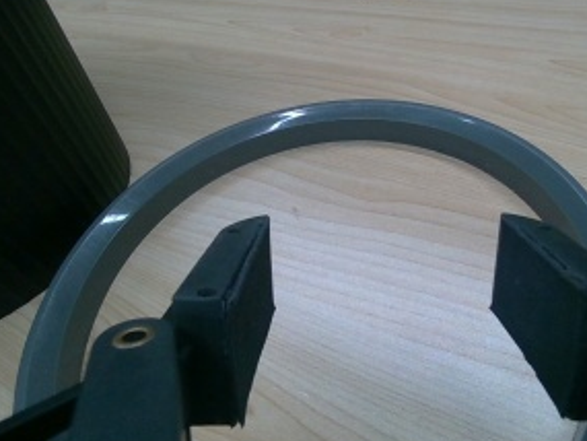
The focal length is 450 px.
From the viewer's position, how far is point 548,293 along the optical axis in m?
0.076

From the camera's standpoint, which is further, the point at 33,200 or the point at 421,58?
the point at 421,58

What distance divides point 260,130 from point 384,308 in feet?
0.449

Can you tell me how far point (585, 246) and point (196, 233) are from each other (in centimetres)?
19.3

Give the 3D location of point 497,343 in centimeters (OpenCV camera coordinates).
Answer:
(8.3, 5.0, 17.4)

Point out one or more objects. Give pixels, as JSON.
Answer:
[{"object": "grey plastic ring", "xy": [344, 122]}]

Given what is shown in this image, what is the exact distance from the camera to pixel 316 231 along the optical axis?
0.773 feet

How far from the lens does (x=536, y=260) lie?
3.14 inches

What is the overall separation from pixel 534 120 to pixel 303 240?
0.160 m

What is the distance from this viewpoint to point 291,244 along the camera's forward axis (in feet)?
0.766

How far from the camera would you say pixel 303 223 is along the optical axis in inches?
9.53

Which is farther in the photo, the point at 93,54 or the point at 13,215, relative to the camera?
the point at 93,54

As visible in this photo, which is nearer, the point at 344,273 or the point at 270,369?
the point at 270,369

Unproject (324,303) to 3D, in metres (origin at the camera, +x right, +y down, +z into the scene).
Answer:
(0.015, 0.038, 0.205)

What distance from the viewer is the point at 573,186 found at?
0.641 ft

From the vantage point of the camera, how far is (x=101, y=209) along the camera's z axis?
0.270 m

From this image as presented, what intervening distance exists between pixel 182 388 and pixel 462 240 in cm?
17.9

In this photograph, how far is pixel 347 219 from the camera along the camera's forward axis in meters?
0.237
